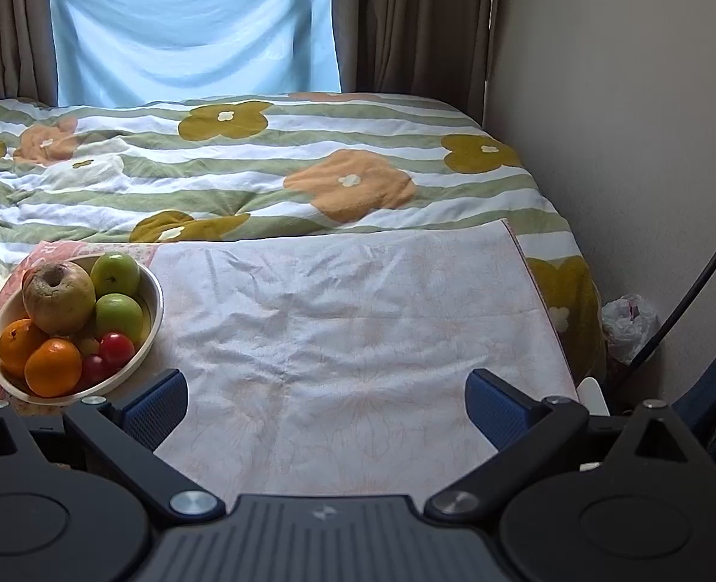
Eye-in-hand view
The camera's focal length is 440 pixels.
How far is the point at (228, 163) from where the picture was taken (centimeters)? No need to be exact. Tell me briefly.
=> From the lens, the point at (228, 163) is about 101 cm away.
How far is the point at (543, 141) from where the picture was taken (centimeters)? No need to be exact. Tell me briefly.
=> From the lens, the point at (543, 141) is about 117 cm away.
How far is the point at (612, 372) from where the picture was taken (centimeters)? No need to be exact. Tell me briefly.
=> From the lens, the point at (612, 372) is about 84 cm away.
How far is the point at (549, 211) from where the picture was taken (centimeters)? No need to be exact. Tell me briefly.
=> From the lens, the point at (549, 211) is about 89 cm away.
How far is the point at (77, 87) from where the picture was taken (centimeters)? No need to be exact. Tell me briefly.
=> From the lens, the point at (77, 87) is about 137 cm away.
